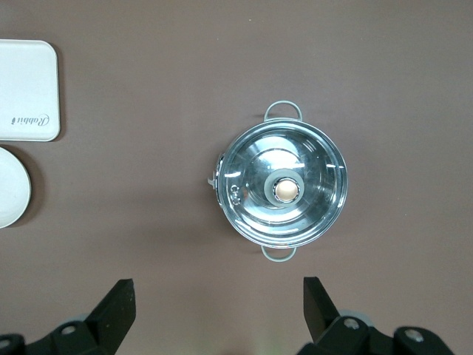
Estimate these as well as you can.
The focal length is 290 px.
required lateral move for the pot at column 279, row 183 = Right.
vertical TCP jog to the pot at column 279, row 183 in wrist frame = Up by 1.4 centimetres.
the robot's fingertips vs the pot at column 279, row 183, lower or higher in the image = Lower.
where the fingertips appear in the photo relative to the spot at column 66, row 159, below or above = Below.
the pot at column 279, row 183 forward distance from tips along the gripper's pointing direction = 33.1 centimetres.
